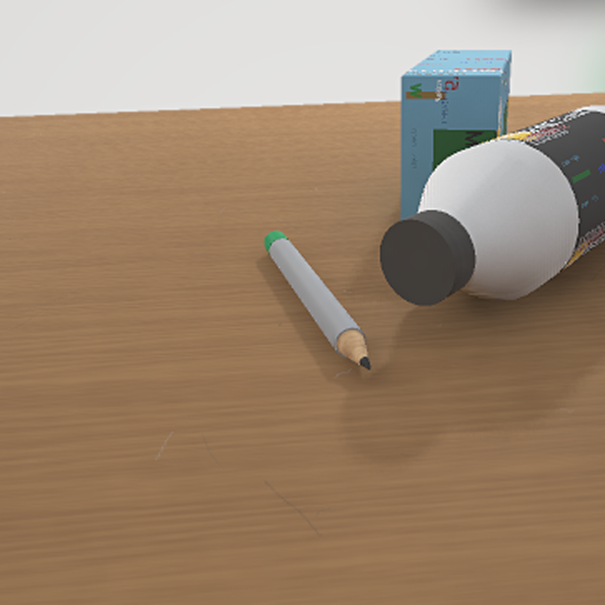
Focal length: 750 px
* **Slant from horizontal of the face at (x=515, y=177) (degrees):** 42
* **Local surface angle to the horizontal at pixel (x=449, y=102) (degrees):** 90
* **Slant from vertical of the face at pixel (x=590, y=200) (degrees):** 15
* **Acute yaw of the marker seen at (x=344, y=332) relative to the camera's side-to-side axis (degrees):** 75
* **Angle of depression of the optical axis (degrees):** 23
